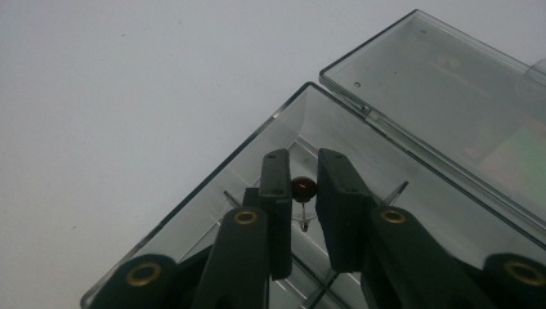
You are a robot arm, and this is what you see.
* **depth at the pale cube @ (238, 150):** not in this picture
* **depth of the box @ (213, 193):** 14.9 centimetres
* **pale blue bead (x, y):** no pale blue bead in view
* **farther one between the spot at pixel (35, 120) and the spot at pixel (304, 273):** the spot at pixel (35, 120)
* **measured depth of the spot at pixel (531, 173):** 15.1 centimetres
